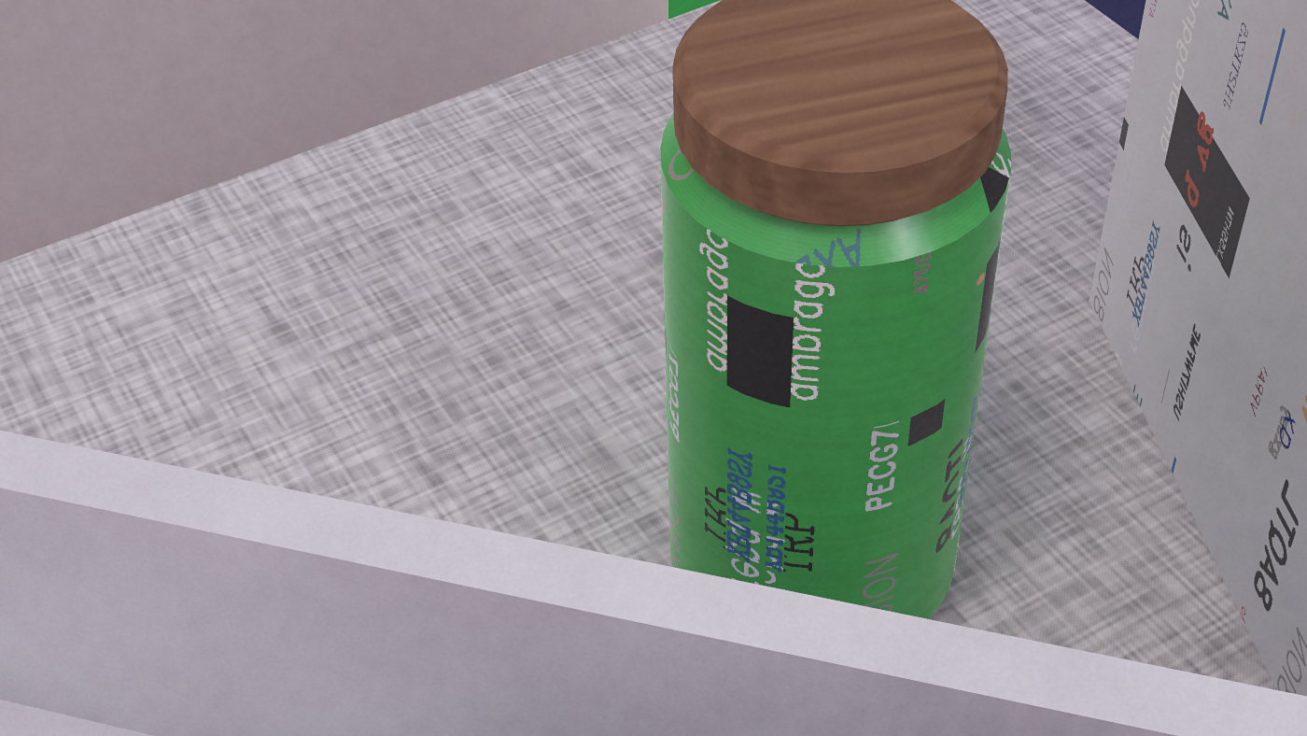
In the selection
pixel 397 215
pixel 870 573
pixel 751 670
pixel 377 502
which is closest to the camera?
pixel 751 670

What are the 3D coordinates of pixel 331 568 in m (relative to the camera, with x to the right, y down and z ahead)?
(-0.056, 0.035, 0.328)

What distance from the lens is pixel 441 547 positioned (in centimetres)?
32.7

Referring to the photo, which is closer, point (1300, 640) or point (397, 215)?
point (1300, 640)

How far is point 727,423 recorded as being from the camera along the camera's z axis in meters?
0.353

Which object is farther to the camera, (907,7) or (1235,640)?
(1235,640)

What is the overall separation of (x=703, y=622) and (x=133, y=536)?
0.342ft

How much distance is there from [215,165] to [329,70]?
2.38 inches

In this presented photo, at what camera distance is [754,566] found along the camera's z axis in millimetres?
377

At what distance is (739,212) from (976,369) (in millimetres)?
64

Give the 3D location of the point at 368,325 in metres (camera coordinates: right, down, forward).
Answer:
(-0.072, -0.011, 0.476)

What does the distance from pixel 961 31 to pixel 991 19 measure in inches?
9.65

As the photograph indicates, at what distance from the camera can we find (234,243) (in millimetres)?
500

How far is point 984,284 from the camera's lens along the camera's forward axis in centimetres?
33.8

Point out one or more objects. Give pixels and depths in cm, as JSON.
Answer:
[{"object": "jar", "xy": [829, 290], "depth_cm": 32.0}]

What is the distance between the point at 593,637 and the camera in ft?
1.054

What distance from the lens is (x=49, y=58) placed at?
2.306ft

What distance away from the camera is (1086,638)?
403mm
